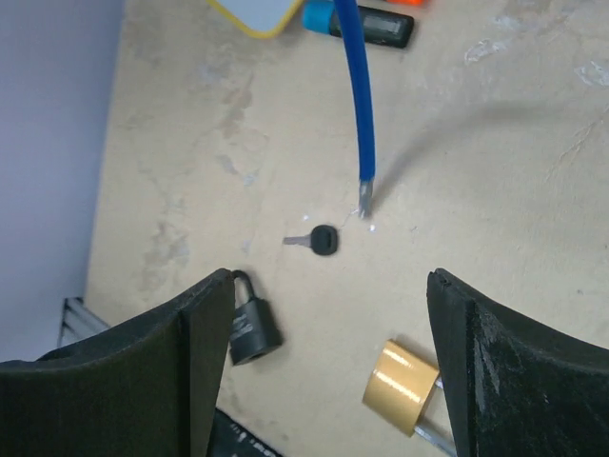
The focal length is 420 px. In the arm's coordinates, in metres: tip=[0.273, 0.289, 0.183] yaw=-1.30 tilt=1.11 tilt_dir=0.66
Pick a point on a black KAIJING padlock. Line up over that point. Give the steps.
Black KAIJING padlock: pixel (255, 338)
Where the gripper would land: (482, 272)
Offset right in the picture ≈ -0.198 m
Offset up in the picture ≈ -0.061 m
Picture right, in the arm's axes = (cos(yaw), sin(yaw)) = (cos(-1.30), sin(-1.30)) = (0.267, -0.964)
Picture up, in the arm's axes = (-sin(yaw), cos(yaw)) = (0.964, 0.267)
Move = offset right · picture right + offset up · picture up = -0.198 · (0.267, -0.964) + (-0.061) · (0.964, 0.267) = (-0.112, 0.175) m
Target = tip + move = (0.273, 0.289) + (-0.112, 0.175) = (0.161, 0.464) m
Length of the move = √((-0.112)² + 0.175²) = 0.208 m
Lined up already (within 0.02 m)? 0.208 ≥ 0.02, so no
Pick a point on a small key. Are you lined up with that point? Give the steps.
Small key: pixel (323, 238)
Where the gripper would land: (482, 272)
Offset right in the picture ≈ -0.134 m
Offset up in the picture ≈ 0.028 m
Picture right, in the arm's axes = (cos(yaw), sin(yaw)) = (cos(-1.30), sin(-1.30)) = (0.267, -0.964)
Picture up, in the arm's axes = (-sin(yaw), cos(yaw)) = (0.964, 0.267)
Move = offset right · picture right + offset up · picture up = -0.134 · (0.267, -0.964) + 0.028 · (0.964, 0.267) = (-0.009, 0.137) m
Target = tip + move = (0.273, 0.289) + (-0.009, 0.137) = (0.264, 0.426) m
Length of the move = √((-0.009)² + 0.137²) = 0.137 m
Lined up (within 0.02 m)? 0.137 ≥ 0.02, so no
